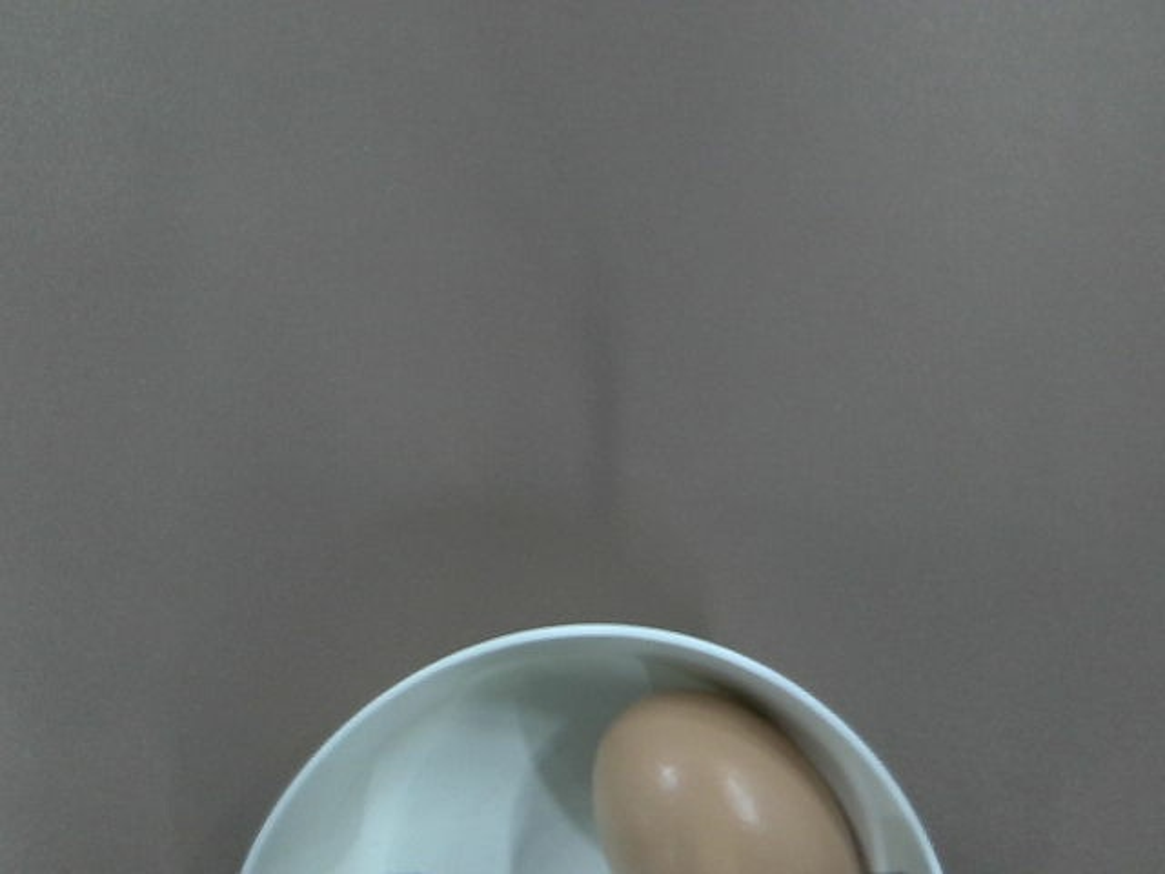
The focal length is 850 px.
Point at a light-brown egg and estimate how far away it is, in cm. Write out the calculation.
Position in the image: (725, 789)
Edges: (594, 783), (823, 783)
Span in pixels = 823 − 594 = 229 px
Real span ≈ 4.2 cm
Depth = focal length × real span ÷ span in pixels = 850 × 4.2 ÷ 229 = 15.6 cm
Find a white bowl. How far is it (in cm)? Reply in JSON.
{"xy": [548, 638], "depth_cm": 16.1}
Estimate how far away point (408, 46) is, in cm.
19.4
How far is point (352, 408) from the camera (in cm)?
18.7
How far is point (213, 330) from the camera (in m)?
0.19
